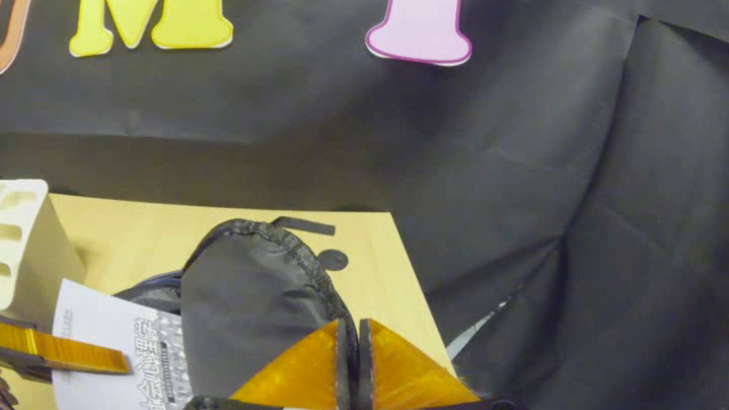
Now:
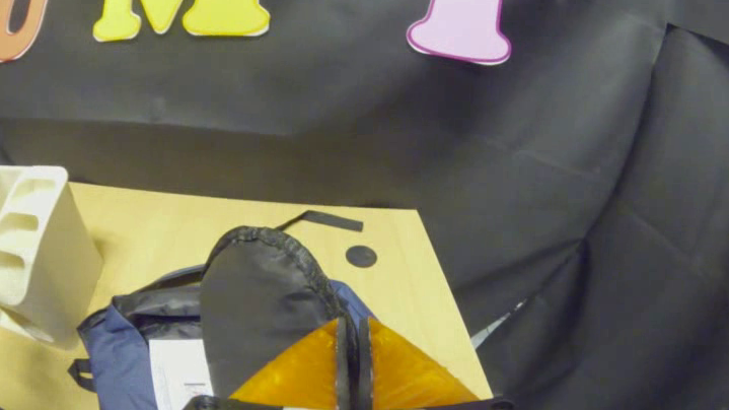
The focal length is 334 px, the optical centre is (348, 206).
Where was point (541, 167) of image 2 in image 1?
[512, 166]
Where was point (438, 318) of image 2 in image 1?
[410, 320]
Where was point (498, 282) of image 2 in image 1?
[477, 281]
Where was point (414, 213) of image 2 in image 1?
[386, 216]
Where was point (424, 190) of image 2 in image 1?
[395, 192]
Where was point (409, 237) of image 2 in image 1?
[381, 240]
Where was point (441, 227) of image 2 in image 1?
[414, 229]
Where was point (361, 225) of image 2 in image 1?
[333, 229]
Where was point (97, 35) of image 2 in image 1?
[73, 50]
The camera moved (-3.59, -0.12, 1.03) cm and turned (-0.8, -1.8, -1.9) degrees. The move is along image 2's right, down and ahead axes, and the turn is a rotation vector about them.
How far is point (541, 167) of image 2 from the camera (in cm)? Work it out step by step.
Match in image 1: (512, 166)
Lens distortion: too large to triangulate
Depth ≈ 58.5 cm
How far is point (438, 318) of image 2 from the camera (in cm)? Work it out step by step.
Match in image 1: (410, 320)
Lens distortion: too large to triangulate
Depth ≈ 48.8 cm
